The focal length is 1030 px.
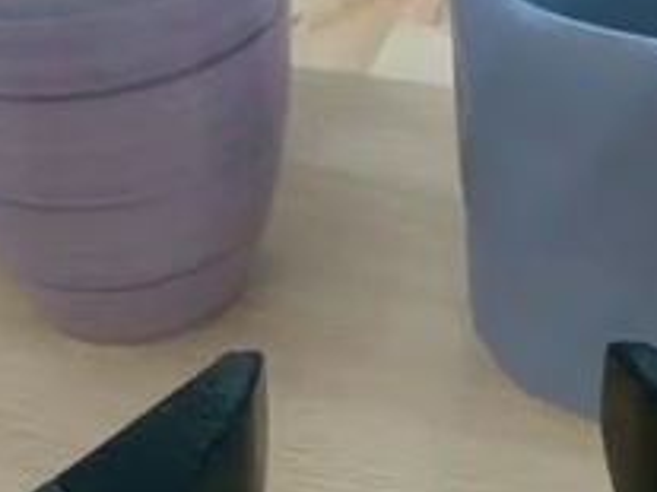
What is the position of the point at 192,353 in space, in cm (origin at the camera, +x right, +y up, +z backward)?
(-3.3, -2.6, -25.4)

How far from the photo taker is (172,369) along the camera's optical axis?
0.822 feet

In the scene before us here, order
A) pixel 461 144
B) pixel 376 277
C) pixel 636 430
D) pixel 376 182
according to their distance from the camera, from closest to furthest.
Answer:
pixel 636 430, pixel 461 144, pixel 376 277, pixel 376 182

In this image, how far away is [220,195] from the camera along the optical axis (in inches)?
8.91

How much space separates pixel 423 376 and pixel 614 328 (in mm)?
53

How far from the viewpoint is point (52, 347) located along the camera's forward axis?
0.847 feet

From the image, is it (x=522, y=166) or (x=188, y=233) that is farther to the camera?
(x=188, y=233)

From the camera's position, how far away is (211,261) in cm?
24.0

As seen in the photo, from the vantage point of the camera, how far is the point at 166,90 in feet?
0.646

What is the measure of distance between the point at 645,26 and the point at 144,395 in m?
0.145

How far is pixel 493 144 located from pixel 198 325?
0.099 metres

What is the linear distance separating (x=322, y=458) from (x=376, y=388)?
2.3cm

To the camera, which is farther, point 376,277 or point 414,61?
point 414,61

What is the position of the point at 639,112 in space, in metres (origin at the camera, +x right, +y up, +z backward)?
(0.051, 0.022, -0.168)

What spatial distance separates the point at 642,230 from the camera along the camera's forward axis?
0.610 feet

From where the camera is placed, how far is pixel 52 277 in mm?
232

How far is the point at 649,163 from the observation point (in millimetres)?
174

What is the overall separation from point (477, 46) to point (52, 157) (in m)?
0.085

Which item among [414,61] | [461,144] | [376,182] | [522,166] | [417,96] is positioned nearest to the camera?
[522,166]

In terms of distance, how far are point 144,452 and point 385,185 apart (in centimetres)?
22.7

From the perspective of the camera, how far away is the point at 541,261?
20.5 centimetres

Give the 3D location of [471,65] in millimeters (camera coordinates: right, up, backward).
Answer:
(26, 34, -190)

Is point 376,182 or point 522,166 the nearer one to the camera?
point 522,166
